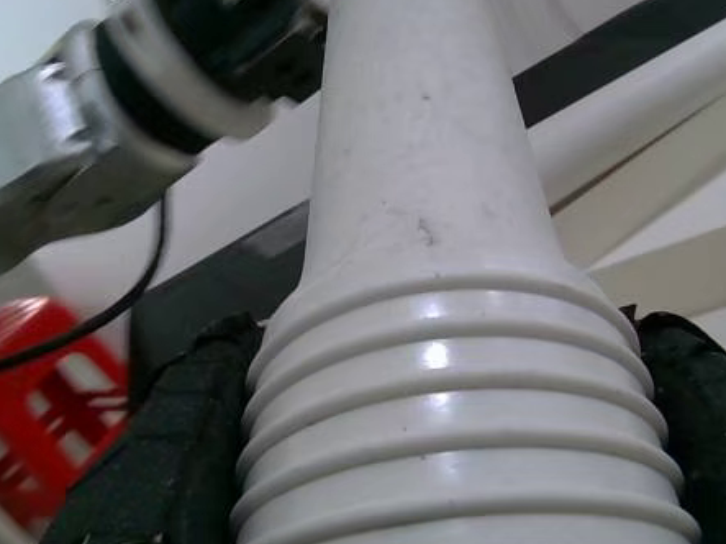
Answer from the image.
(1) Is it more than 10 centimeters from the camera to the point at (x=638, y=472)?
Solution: no
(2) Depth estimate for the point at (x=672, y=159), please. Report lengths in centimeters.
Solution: 28.7 centimeters
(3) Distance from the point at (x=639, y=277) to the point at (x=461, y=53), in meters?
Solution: 0.193 meters
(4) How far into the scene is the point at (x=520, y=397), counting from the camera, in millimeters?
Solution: 60 millimeters
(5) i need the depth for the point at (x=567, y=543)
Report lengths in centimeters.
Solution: 5.3 centimeters
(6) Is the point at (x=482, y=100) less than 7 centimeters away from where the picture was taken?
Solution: no
